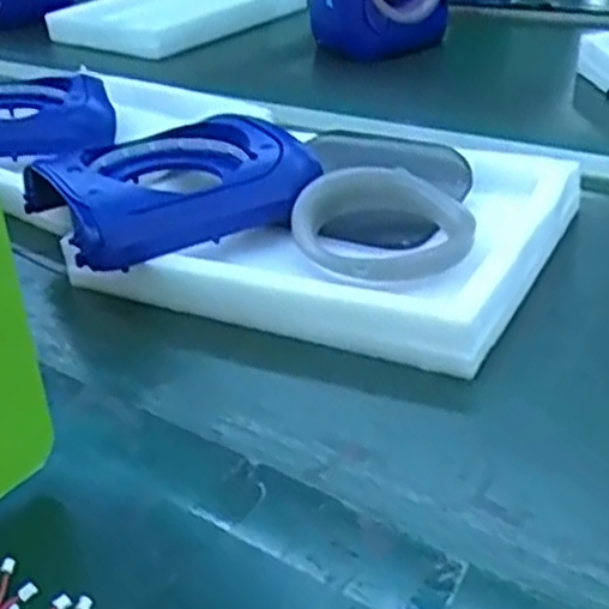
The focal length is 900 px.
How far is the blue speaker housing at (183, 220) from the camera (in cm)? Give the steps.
Edges: (26, 211), (302, 143)
Real size ≈ 24.2 cm
Size in pixels = sqrt((302 - 26)^2 + (211 - 143)^2) = 284 px
Depth = focal length * real size / size in pixels = 900 * 24.2 / 284 = 76.7 cm
